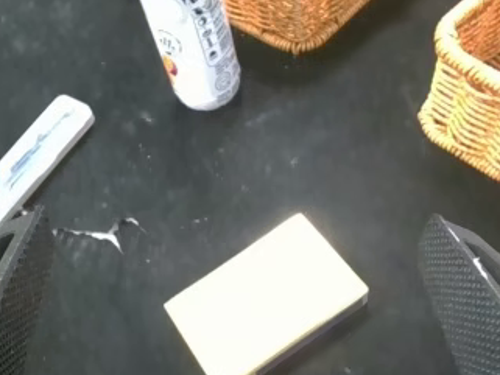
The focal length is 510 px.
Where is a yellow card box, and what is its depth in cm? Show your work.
Location: (271, 297)
Endpoints: (193, 352), (336, 253)
Apparent size = sqrt((336 - 193)^2 + (352 - 253)^2) = 174 px
Physical size ≈ 9.6 cm
Depth = focal length * physical size / apparent size = 510 * 9.6 / 174 = 28.1 cm
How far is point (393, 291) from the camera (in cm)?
28.0
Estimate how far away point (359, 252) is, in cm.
29.5
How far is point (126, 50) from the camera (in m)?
0.42
